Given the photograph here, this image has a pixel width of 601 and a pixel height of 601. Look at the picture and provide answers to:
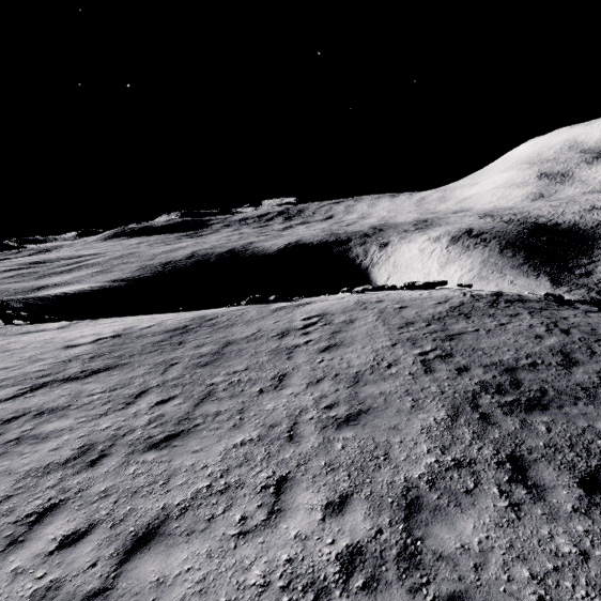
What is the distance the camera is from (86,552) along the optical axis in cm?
493

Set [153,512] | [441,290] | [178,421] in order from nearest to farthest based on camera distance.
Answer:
[153,512] < [178,421] < [441,290]

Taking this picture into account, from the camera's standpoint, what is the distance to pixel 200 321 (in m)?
16.7

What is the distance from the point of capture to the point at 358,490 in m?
5.56

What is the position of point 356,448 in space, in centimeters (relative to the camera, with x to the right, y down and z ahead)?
(109, 291, 657)

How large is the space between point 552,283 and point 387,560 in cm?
6423

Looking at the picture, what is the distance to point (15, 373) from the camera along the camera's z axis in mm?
12466

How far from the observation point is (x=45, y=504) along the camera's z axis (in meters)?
5.96

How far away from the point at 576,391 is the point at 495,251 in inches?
2776

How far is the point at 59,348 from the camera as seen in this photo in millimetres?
14985

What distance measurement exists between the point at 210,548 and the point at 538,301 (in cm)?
1772

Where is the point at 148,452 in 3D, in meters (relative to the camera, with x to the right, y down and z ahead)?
(-3.23, 3.24, 7.08)

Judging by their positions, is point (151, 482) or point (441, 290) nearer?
point (151, 482)

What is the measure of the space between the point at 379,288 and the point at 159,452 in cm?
1777

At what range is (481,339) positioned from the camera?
37.1 ft

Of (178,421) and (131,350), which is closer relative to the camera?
(178,421)

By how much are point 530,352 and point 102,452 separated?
11.7 m

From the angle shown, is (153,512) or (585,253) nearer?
(153,512)

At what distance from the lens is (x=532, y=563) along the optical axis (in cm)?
423

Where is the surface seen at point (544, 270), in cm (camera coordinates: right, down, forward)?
(4273, -511, 6049)

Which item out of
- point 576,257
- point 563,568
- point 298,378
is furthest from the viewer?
point 576,257

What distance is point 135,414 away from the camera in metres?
8.68

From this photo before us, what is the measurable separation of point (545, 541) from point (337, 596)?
291 cm
